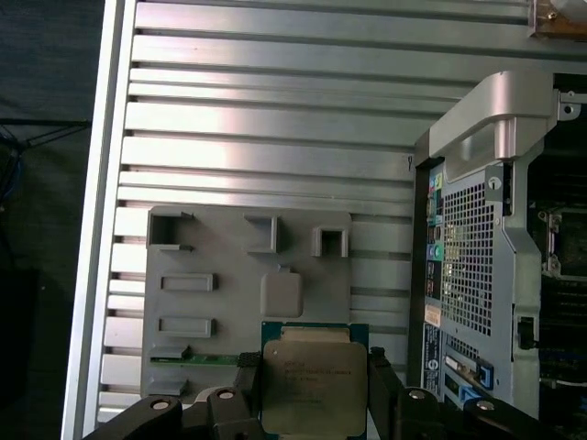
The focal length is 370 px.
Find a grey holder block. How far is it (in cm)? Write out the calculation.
Pixel: (328, 238)
Edge pixels: (312, 241), (348, 241)
Size in the image = 348 - 312 = 36 px
True size ≈ 3.5 cm
Depth = focal length × true size / size in the image = 370 × 3.5 / 36 = 36.0 cm
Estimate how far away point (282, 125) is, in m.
0.408
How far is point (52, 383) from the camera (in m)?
1.217
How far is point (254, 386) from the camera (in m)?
0.128
